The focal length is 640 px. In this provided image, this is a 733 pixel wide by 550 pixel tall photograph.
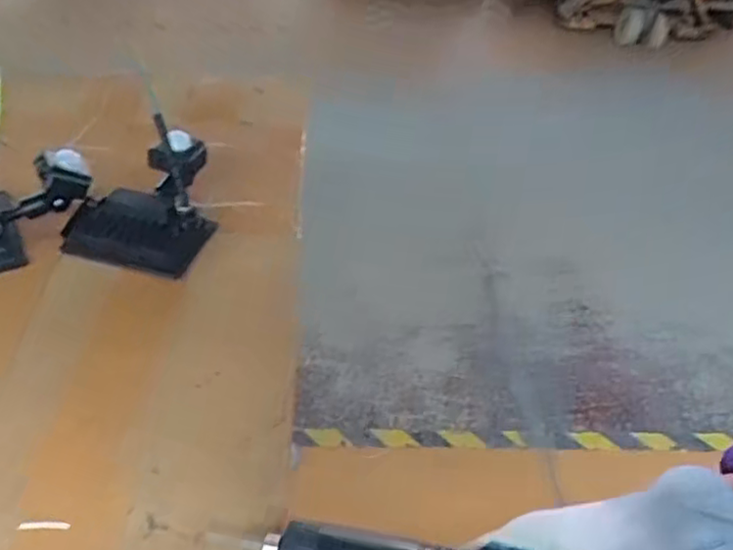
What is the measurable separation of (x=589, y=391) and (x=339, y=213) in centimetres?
72.6

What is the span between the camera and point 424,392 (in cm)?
149.3

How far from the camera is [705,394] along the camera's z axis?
5.199 ft

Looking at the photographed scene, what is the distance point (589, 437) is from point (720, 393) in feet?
1.31

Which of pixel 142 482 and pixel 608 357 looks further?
pixel 608 357

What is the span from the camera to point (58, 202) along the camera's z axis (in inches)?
21.51

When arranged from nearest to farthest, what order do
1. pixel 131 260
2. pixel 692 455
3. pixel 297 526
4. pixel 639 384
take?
1. pixel 297 526
2. pixel 131 260
3. pixel 692 455
4. pixel 639 384

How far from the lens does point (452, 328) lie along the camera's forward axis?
5.375ft

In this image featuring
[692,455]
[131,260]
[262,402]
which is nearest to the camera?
[262,402]

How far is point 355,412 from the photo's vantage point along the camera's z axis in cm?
143.0

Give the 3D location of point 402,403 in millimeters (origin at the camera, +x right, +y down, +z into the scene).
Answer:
(82, 293, 1469)

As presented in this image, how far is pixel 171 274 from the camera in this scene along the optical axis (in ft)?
1.69

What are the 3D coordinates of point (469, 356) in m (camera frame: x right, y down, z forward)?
(0.252, 0.201, 1.590)

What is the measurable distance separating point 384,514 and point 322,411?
25.2 cm

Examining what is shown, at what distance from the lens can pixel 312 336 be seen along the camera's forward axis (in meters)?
1.64

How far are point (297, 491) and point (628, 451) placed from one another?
721mm

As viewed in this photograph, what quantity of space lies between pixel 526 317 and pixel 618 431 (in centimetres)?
37.6

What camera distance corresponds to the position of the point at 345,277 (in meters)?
1.69

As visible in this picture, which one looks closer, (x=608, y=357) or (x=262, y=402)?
(x=262, y=402)

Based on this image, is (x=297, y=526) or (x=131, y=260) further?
(x=131, y=260)

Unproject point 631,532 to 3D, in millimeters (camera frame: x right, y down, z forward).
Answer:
(130, 126, 319)

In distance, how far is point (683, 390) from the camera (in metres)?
1.58

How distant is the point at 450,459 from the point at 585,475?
300 mm
